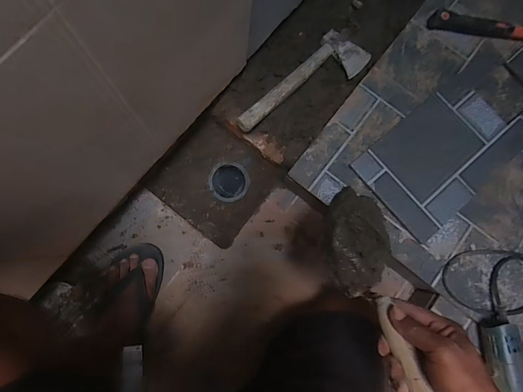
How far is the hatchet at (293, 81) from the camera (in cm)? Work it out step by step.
Edge pixels: (244, 132), (345, 36)
Physical span ≈ 29.4 cm
Apparent span = sqrt((345 - 244)^2 + (132 - 36)^2) = 139 px
Focal length ≈ 320 px
Depth = focal length * physical span / apparent span = 320 * 29.4 / 139 = 67.7 cm
